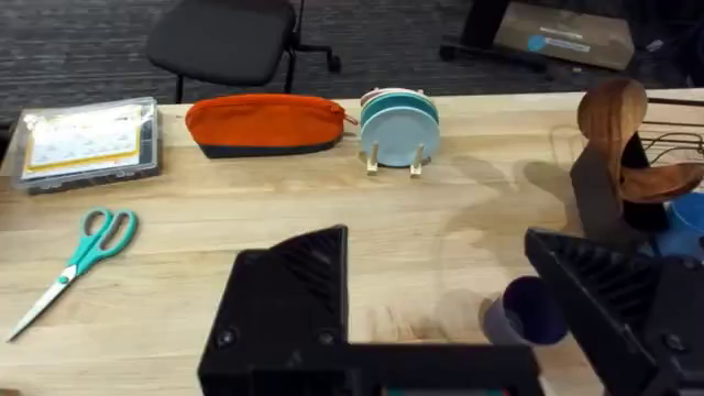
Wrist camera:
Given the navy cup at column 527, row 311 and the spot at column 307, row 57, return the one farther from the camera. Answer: the spot at column 307, row 57
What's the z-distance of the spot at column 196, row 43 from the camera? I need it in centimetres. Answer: about 126.9 centimetres
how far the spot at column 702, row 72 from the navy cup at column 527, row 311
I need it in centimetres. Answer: about 210.5 centimetres
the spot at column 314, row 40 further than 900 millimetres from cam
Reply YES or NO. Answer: YES
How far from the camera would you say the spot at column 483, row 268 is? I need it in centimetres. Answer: about 56.7 centimetres
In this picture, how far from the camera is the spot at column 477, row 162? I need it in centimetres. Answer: about 64.5 centimetres
